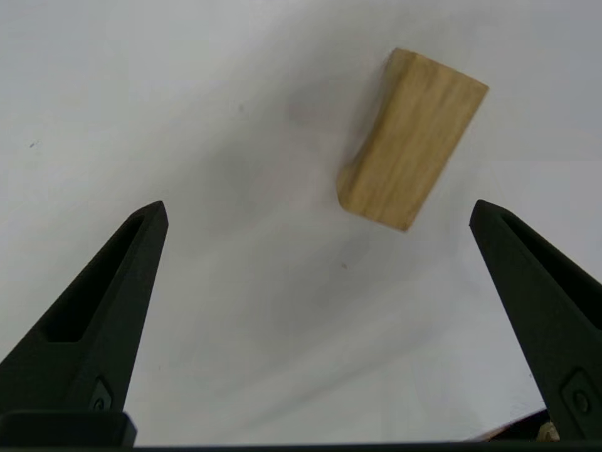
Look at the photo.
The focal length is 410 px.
The arched building block at (x=410, y=140) nearer to the lens than the spot at pixel (x=450, y=253)? True or false?
Answer: True.
Please report the distance between the lens and the spot at pixel (x=530, y=181). Give it in inches.
Answer: 7.2
Camera-wise, the spot at pixel (x=227, y=105) or the spot at pixel (x=40, y=291), which is closer?
Answer: spot at pixel (x=227, y=105)
what is distance of the spot at pixel (x=599, y=156) to the camera
Give it in inches.
Answer: 7.0
